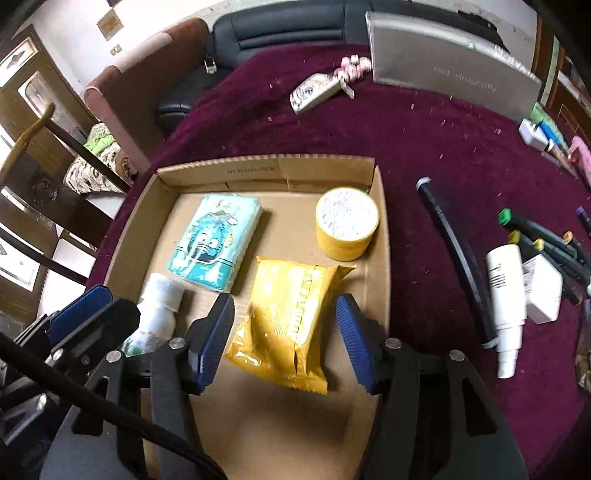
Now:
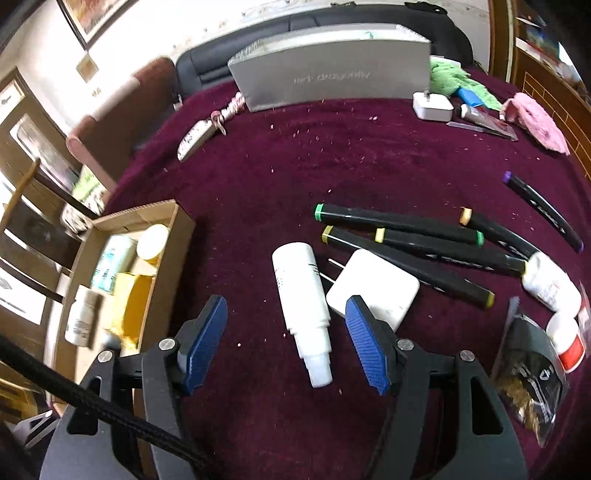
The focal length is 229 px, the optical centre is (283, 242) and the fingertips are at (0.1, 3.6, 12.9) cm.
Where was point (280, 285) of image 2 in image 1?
[502, 285]
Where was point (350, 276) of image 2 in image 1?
[544, 280]
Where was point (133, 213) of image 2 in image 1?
[266, 162]
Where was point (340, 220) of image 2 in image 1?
[522, 227]
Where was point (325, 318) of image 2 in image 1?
[524, 318]
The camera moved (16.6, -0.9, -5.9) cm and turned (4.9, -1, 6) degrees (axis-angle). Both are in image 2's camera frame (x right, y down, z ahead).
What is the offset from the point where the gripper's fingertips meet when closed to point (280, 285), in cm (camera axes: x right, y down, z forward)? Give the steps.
Match in image 1: (502, 285)
Lens distortion: too large to triangulate
Depth ≈ 15.0 cm
Right of the camera = (x - centre x) · depth / focal length = (280 - 283) · 15.0 / 229 = -0.2 cm
Down from the camera = (y - centre y) · depth / focal length = (285 - 242) · 15.0 / 229 = 2.8 cm
Offset = (right, down, depth) - fingertips = (-0.2, 2.8, 15.0) - (0.1, 3.6, 12.9) = (-0.3, -0.8, 2.1) cm
Between the fingers? no
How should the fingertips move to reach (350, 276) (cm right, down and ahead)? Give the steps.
Match in image 1: (544, 280)
Lens distortion: too large to triangulate
Depth ≈ 14.0 cm
Right of the camera ≈ 4.3 cm
Down from the camera ≈ 2.2 cm
Offset = (right, down, depth) - fingertips = (4.3, 2.2, 14.0) - (0.1, 3.6, 12.9) = (4.2, -1.4, 1.1) cm
Between the fingers? maybe
